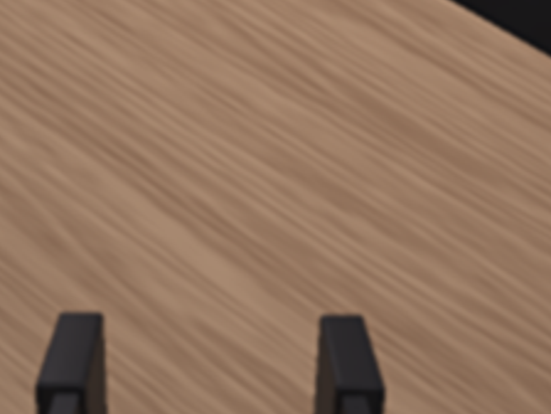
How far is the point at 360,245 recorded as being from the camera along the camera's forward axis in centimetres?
25.5

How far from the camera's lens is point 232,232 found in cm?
24.8

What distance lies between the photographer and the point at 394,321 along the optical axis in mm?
242

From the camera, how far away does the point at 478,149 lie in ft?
0.935

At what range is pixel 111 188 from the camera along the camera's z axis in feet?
0.816

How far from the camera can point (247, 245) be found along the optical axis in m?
0.247

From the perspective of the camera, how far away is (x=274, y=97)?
0.921ft

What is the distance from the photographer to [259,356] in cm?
22.8

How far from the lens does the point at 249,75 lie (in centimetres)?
28.4
